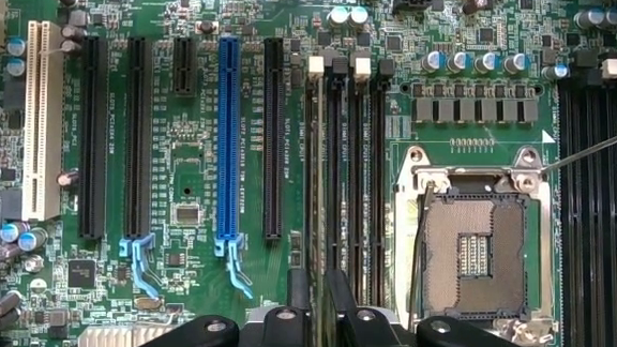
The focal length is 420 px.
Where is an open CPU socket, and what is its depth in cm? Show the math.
Location: (476, 252)
Edges: (394, 239), (551, 240)
Span in the image = √((551 − 394)² + (240 − 239)²) = 157 px
Real span ≈ 7.7 cm
Distance from the camera = focal length × real span ÷ span in the image = 420 × 7.7 ÷ 157 = 20.6 cm
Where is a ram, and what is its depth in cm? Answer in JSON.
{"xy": [316, 182], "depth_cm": 19.7}
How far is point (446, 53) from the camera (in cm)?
20.5
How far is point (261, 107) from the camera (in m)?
0.200
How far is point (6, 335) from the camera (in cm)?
18.9
